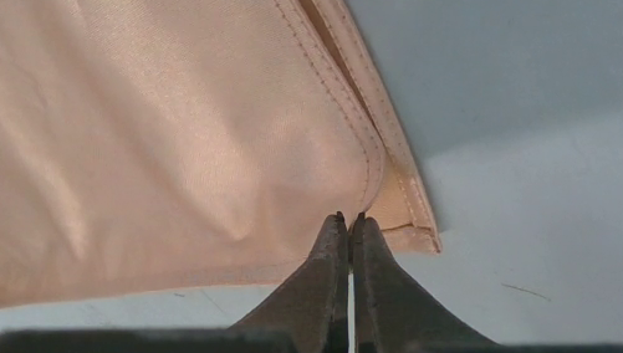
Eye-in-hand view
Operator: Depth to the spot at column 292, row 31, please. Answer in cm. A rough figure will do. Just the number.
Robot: 14
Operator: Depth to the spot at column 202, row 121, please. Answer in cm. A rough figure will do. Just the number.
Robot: 18
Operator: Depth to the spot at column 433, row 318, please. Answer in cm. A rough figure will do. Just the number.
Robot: 8
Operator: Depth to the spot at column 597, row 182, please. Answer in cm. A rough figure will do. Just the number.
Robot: 13
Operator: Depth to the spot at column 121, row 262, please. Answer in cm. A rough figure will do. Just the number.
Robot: 27
